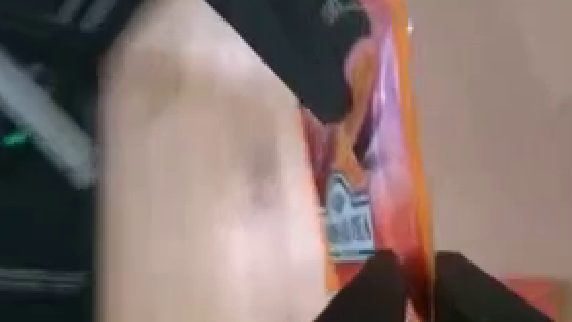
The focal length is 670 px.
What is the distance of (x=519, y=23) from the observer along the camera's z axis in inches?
8.32

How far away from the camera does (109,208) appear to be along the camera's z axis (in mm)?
506

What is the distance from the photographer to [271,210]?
31.8 cm

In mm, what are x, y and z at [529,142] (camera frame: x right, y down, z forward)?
(76, -6, 200)

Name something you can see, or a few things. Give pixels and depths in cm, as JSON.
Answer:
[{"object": "packet", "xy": [370, 122], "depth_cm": 12.0}]

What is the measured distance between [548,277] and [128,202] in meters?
0.345

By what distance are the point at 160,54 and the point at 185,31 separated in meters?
0.036

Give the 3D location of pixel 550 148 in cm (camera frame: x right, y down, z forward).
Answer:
(8.0, -0.4, 19.3)

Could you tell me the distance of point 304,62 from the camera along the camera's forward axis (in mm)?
132

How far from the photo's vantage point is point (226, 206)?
0.358 m

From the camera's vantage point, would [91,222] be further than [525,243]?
Yes

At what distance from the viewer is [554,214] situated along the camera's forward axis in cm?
18.8

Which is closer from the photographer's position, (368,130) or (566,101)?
(368,130)

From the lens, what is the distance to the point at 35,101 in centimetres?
54.6

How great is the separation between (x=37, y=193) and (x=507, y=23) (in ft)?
1.884

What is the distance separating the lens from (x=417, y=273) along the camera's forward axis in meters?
0.106

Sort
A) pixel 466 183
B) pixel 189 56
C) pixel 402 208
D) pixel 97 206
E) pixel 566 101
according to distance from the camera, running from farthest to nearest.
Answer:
1. pixel 97 206
2. pixel 189 56
3. pixel 466 183
4. pixel 566 101
5. pixel 402 208

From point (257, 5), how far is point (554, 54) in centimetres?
11.0
